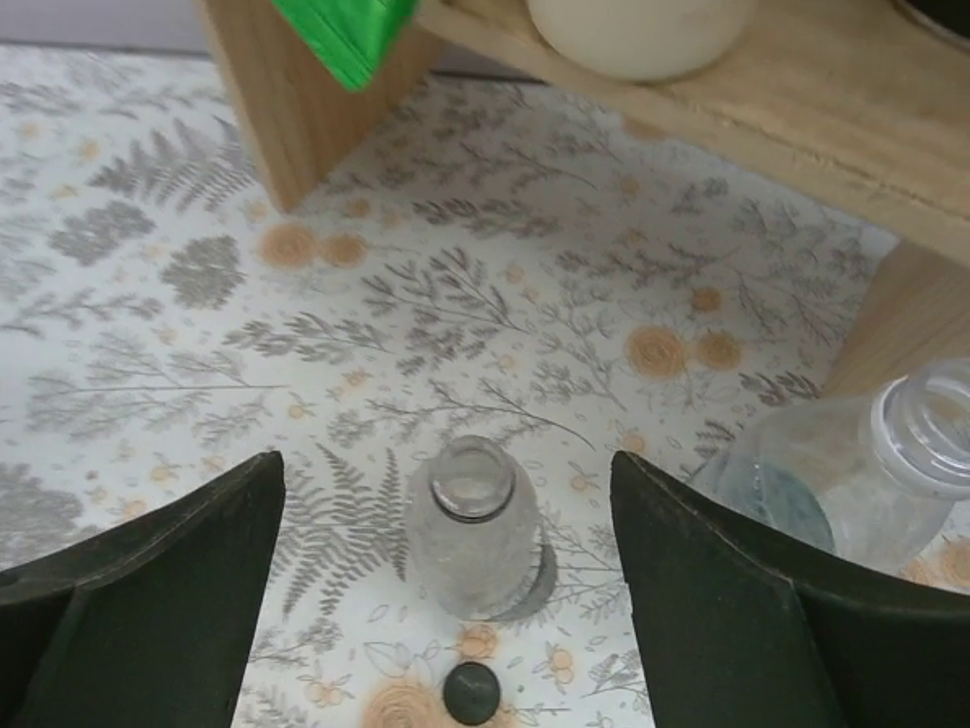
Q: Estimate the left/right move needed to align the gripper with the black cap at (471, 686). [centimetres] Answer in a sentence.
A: The lateral move that lines the hand up with the black cap at (471, 686) is 1.1 centimetres right.
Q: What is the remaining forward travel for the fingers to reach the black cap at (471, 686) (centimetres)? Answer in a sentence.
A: Only counting the approach direction, the black cap at (471, 686) is forward of the fingertip plane by 0.9 centimetres.
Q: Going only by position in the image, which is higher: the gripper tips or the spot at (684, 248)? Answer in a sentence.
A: The spot at (684, 248) is higher in the image.
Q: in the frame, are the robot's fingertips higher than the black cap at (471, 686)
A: Yes.
